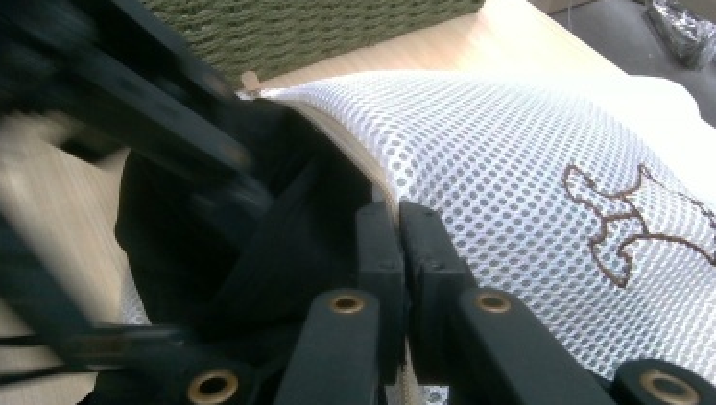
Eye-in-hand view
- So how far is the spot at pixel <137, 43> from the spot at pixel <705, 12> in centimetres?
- About 157.2 cm.
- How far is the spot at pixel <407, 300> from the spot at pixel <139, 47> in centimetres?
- Just about 9.6 cm.
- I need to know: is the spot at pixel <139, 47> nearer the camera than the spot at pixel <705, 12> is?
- yes
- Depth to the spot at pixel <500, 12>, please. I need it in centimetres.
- 42.8 cm.
